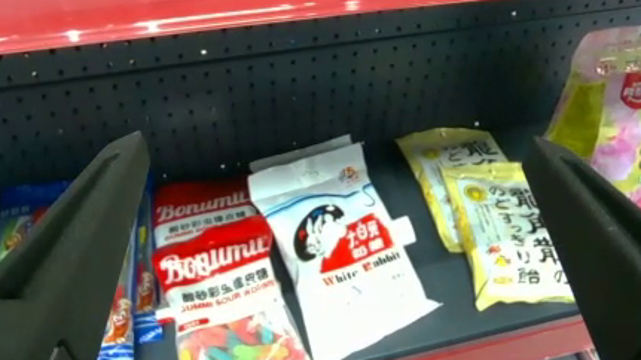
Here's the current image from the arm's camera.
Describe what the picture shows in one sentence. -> Bags of candy, in red, white, yellow and blue packaging, lie on a dark store shelf between two dark gripper fingers.
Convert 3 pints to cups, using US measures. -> Three US pints equal 6 cups.
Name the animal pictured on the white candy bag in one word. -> Rabbit
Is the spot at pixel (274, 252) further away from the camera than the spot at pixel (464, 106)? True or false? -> false
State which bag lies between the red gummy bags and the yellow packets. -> The White Rabbit candy bag lies between them.
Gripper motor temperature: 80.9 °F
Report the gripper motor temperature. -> 80.9 °F
